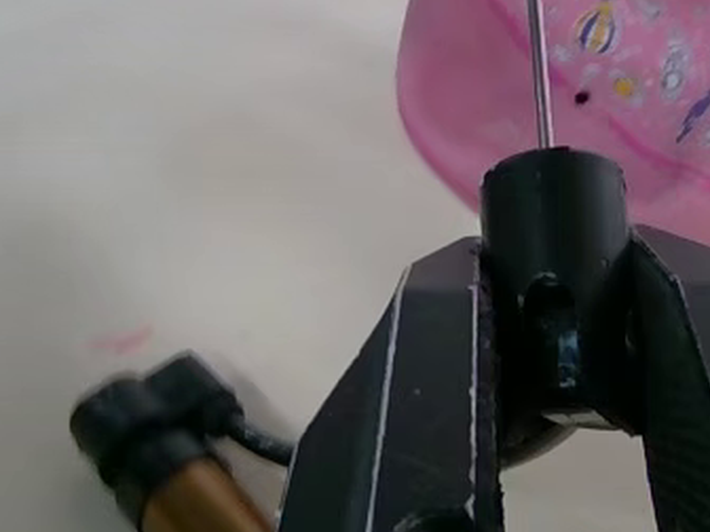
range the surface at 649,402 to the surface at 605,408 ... 4 mm.
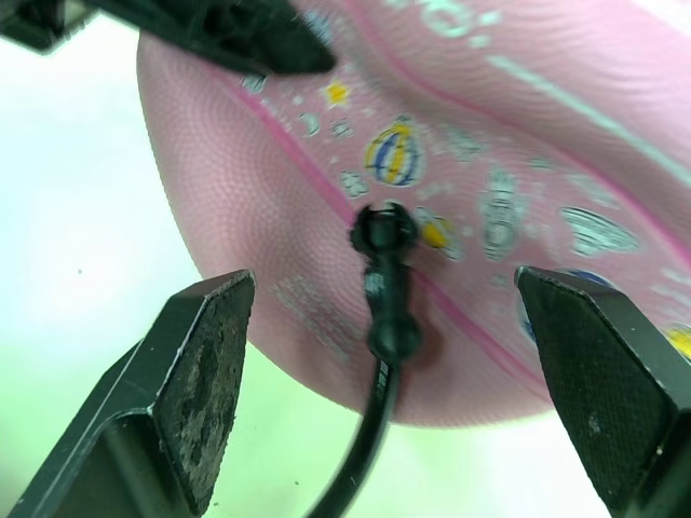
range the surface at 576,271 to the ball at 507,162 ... 31 mm.
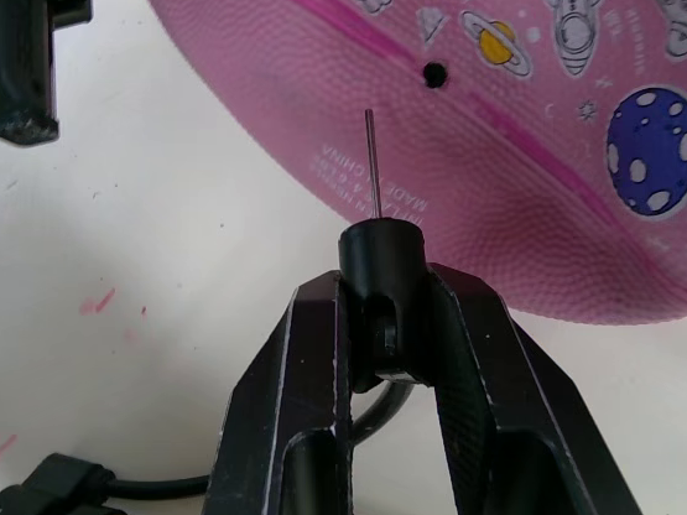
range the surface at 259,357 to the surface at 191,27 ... 94 mm.
